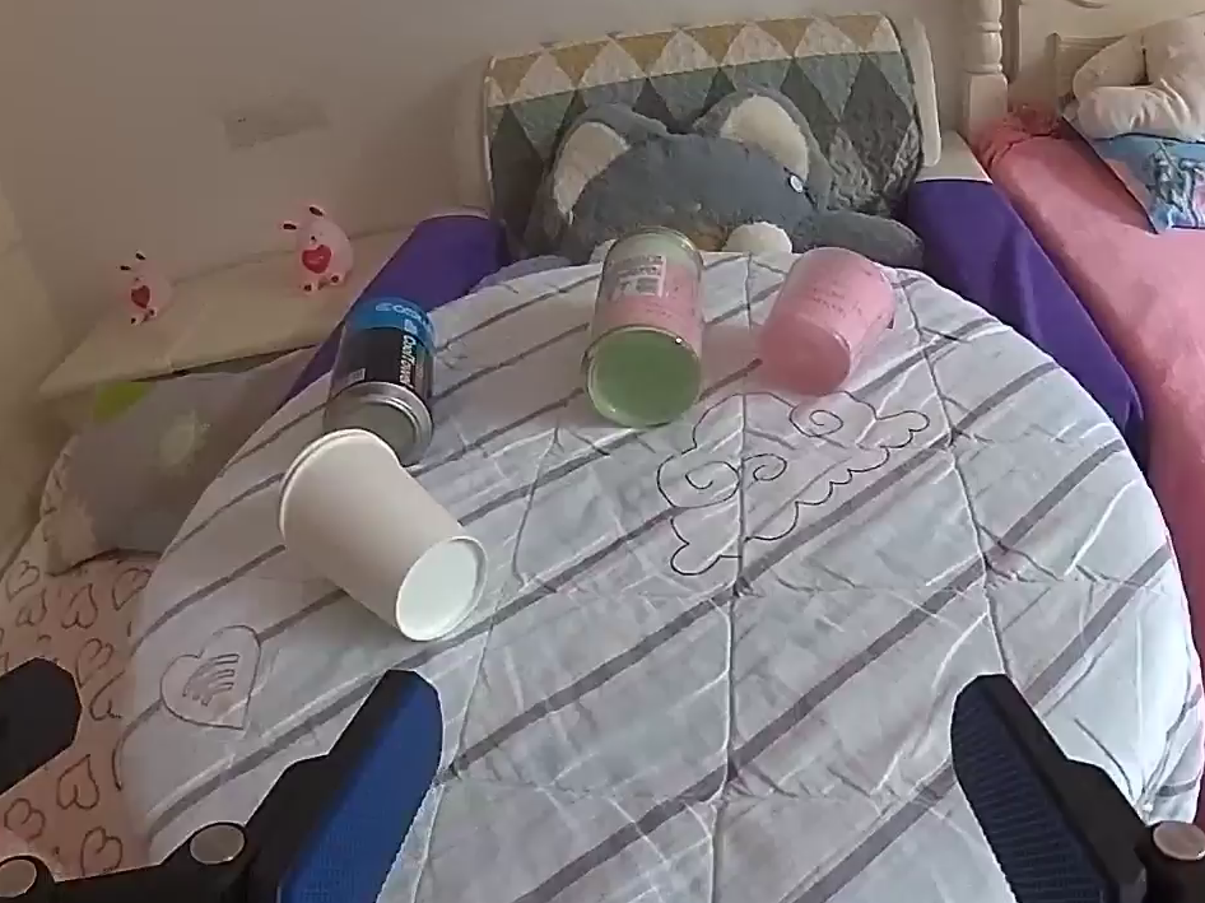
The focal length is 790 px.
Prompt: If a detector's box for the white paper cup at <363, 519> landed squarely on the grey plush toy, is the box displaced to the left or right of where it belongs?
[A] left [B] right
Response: B

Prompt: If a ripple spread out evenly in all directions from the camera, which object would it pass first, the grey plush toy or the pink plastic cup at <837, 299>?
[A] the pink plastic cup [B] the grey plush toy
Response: A

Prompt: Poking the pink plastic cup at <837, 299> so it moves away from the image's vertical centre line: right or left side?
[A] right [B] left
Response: B

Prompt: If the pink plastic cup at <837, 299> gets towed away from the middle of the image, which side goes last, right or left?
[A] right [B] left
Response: B

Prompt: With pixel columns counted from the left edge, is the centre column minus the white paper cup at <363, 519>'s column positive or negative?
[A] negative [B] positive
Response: B

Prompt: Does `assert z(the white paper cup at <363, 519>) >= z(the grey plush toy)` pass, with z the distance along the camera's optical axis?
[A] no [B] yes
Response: A

